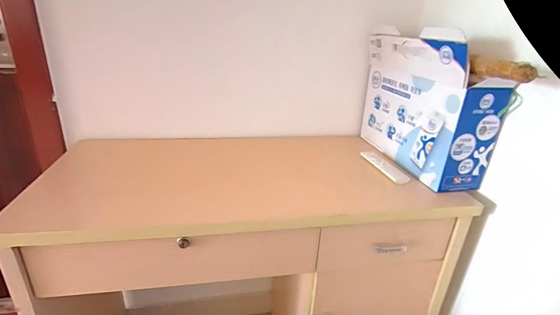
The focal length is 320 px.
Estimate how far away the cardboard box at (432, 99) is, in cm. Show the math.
Edges: (440, 28), (440, 193)
Real size ≈ 37.3 cm
Size in pixels = 193 - 28 = 165 px
Depth = focal length · real size / size in pixels = 320 · 37.3 / 165 = 72.3 cm
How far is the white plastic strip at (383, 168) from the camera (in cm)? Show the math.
Edges: (364, 151), (406, 183)
Real size ≈ 12.1 cm
Size in pixels = √((406 - 364)² + (183 - 151)²) = 53 px
Depth = focal length · real size / size in pixels = 320 · 12.1 / 53 = 73.1 cm
